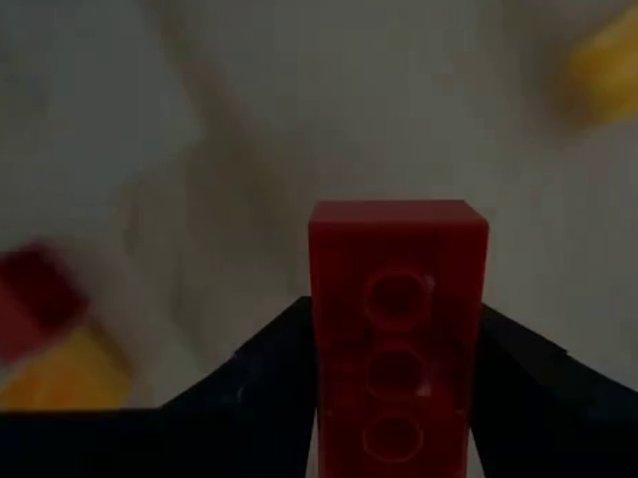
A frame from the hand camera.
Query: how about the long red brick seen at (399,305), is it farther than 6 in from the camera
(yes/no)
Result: No.
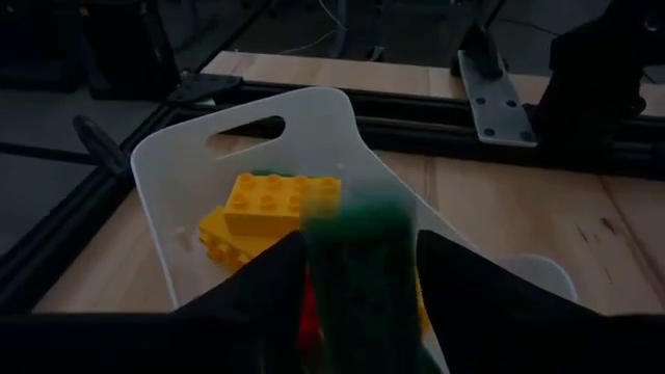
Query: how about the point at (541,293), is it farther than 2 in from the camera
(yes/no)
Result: Yes.
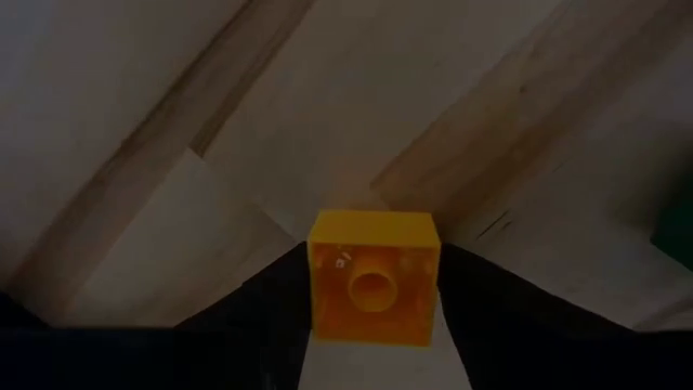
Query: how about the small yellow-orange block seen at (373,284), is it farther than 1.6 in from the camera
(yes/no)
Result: Yes.
